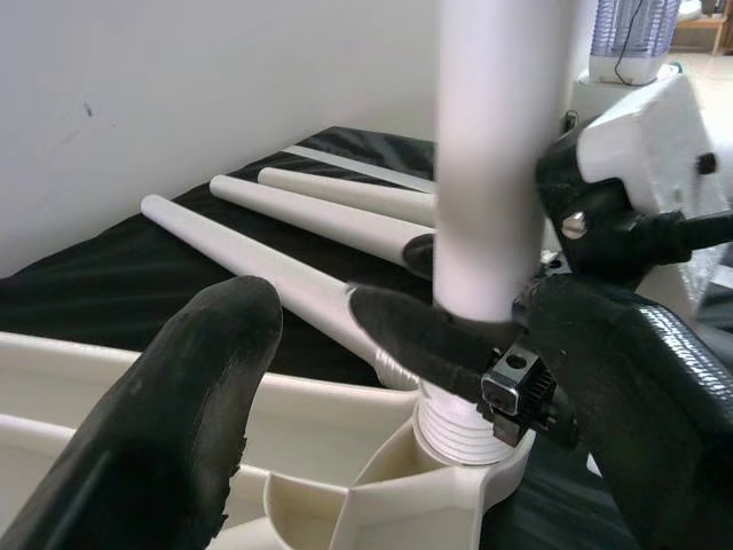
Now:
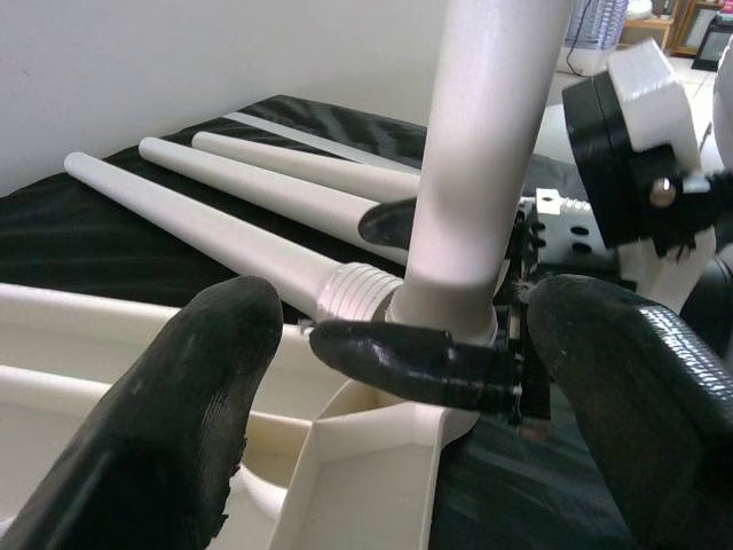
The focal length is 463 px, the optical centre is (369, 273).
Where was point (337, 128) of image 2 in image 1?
[392, 157]
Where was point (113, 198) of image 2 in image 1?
[185, 236]
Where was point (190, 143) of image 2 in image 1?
[256, 179]
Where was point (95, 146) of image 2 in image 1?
[167, 186]
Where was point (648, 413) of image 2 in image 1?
on the gripper
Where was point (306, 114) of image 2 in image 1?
[361, 143]
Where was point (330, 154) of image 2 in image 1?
[387, 182]
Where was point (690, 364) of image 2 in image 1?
on the gripper
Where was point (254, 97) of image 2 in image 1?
[311, 130]
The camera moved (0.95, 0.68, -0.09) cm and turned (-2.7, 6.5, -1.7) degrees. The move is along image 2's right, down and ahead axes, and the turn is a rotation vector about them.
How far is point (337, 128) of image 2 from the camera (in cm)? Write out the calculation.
Match in image 1: (392, 157)
Lens distortion: small
Corrected for the turn = (392, 157) rotated by (2.7, -6.5, 1.7) degrees = (343, 133)
Disparity in x = 343 − 337 = 6 px, too small to triangulate
Depth by eye ≈ 60.0 cm
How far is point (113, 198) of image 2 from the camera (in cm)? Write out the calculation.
Match in image 1: (185, 236)
Lens distortion: small
Corrected for the turn = (185, 236) rotated by (2.7, -6.5, 1.7) degrees = (121, 205)
Disparity in x = 121 − 113 = 8 px, too small to triangulate
Depth by eye ≈ 44.6 cm
